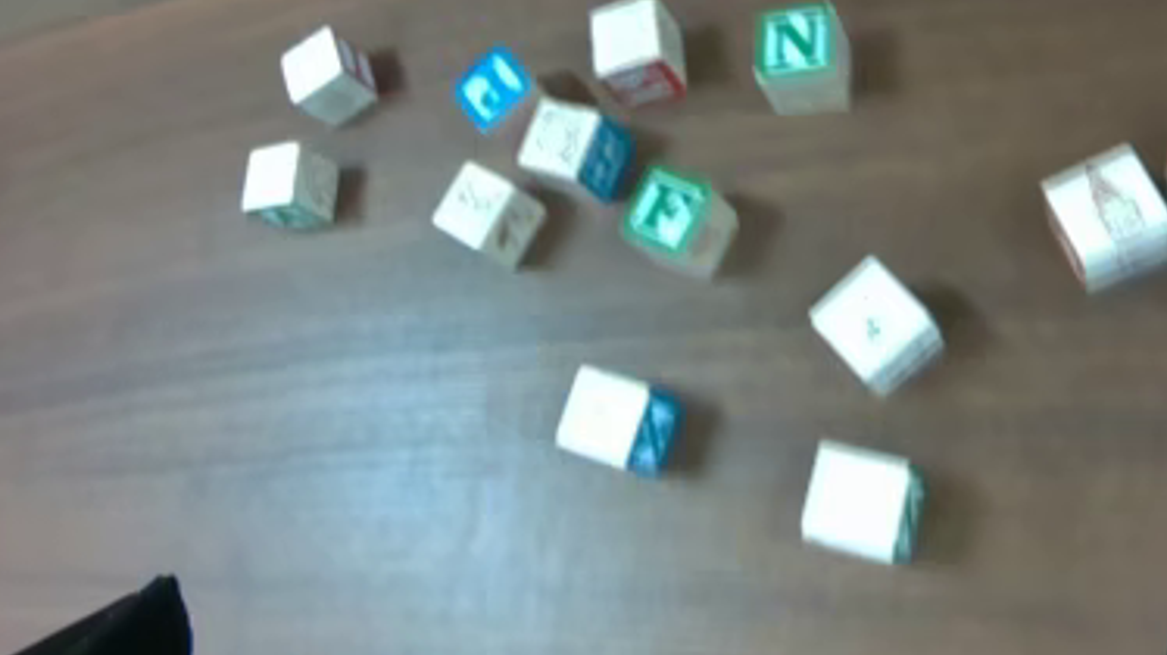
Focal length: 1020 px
<question>Which side of the pale cube at (1106, 204) is the ball cube at (329, 73) on, right or left?</question>
<answer>left</answer>
<question>Which side should I shove the pale cube at (1106, 204) from, left or right, so it slides out of the frame across the closer side edge?</question>
<answer>left</answer>
